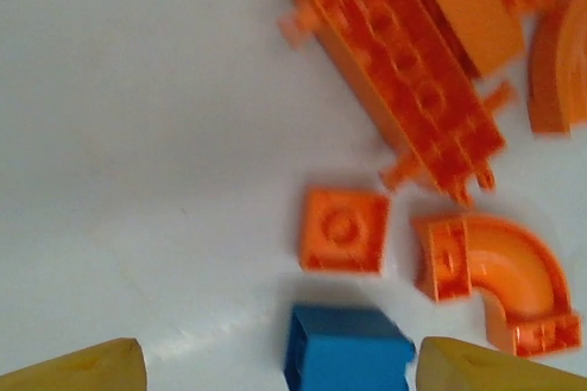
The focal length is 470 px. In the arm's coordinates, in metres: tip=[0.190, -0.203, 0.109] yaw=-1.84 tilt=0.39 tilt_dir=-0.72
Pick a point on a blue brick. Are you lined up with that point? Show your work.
Blue brick: pixel (347, 363)
Going straight down, the gripper lands at: (238, 252)
Offset right in the picture ≈ 0.036 m
Offset up in the picture ≈ -0.035 m
Picture right, in the arm's axes = (cos(yaw), sin(yaw)) = (cos(-1.84), sin(-1.84)) = (-0.266, -0.964)
Picture up, in the arm's axes = (-sin(yaw), cos(yaw)) = (0.964, -0.266)
Move = offset right × picture right + offset up × picture up = 0.036 × (-0.266, -0.964) + (-0.035) × (0.964, -0.266) = (-0.043, -0.025) m
Goal = tip + move = (0.190, -0.203) + (-0.043, -0.025) = (0.147, -0.228) m
Distance to move = √((-0.043)² + (-0.025)²) = 0.050 m
Lined up (within 0.02 m)? 0.050 ≥ 0.02, so no
